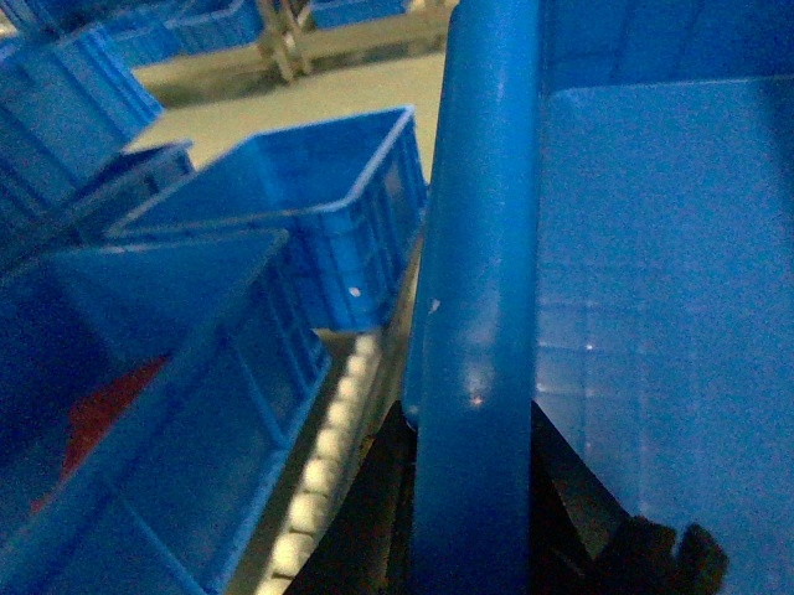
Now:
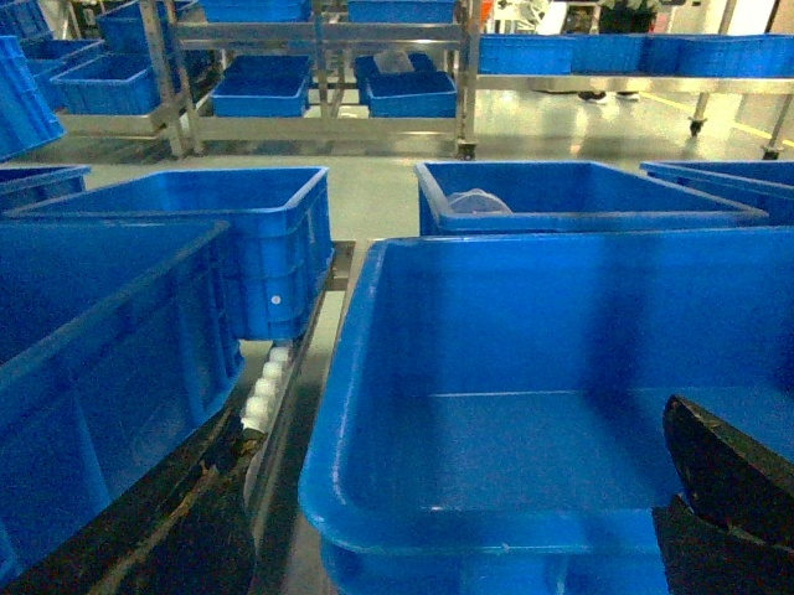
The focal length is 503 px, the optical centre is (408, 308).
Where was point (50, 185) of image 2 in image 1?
[158, 171]
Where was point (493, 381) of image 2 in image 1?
hidden
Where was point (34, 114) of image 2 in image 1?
[131, 101]
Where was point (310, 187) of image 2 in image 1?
[387, 149]
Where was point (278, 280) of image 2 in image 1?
[353, 274]
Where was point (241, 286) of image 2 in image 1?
[318, 283]
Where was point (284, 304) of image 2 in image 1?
[364, 295]
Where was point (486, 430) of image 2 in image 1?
hidden
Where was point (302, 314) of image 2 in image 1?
[386, 298]
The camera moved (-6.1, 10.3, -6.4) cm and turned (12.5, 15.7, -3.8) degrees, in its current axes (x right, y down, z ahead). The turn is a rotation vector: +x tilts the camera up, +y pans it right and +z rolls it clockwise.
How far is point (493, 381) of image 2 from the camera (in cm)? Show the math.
Same point in image 1: hidden, so can't triangulate
Depth by eye ~ 47.9 cm
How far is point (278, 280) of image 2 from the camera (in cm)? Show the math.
Same point in image 1: (353, 274)
Lens distortion: small
Corrected for the turn = (353, 274) rotated by (-12.5, -15.7, 3.8) degrees = (203, 378)
Shift in y = 378 - 280 = 98 px
Pixels from centre = 378 - 308 = 70 px
Depth = (focal length * move down - pixels from centre * move ahead) / shift = (503 * 10.3 - 70 * (-6.4)) / 98 = (5180.9 - (-448)) / 98 = 5628.9 / 98 = 57.4 cm
